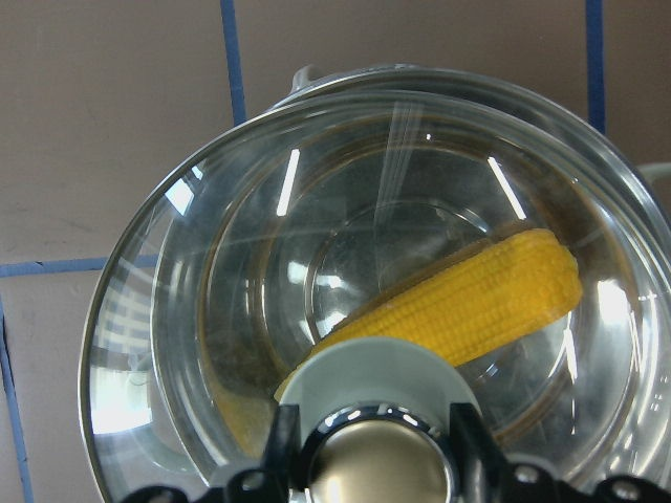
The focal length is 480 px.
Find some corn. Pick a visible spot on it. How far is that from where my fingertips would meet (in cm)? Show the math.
Where the fingertips would meet: at (374, 430), depth ≈ 16.0 cm
Corn: at (478, 304), depth ≈ 24.1 cm
Forward = object depth − fingertip depth = 24.1 − 16.0 = 8.1 cm
Right of the fingertips ≈ 5.7 cm
Down from the fingertips ≈ -3.2 cm
Total distance = √(forward² + right² + down²) = √(8.1² + 5.7² + (-3.2)²) = 10.4 cm
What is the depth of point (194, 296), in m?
0.239
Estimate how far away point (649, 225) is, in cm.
18.4
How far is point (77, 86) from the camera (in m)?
0.374
